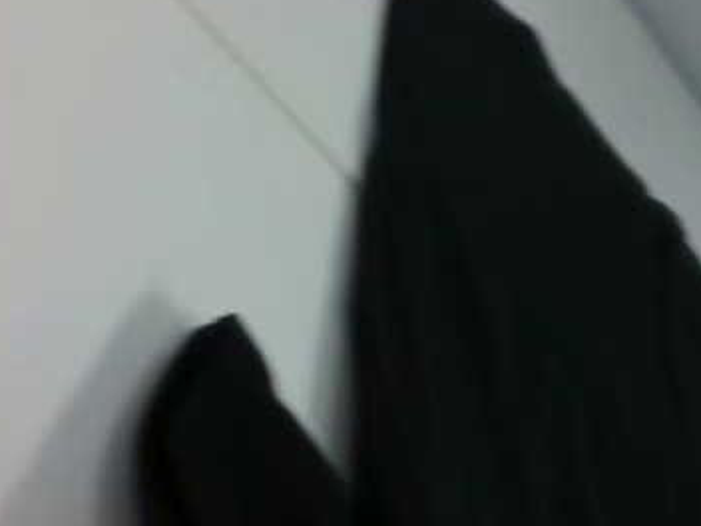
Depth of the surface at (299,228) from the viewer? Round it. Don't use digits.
Thirty-eight centimetres.
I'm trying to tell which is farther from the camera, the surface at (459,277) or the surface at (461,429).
The surface at (459,277).
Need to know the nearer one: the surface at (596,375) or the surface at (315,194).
The surface at (315,194).
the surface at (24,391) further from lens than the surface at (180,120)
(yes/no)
No.
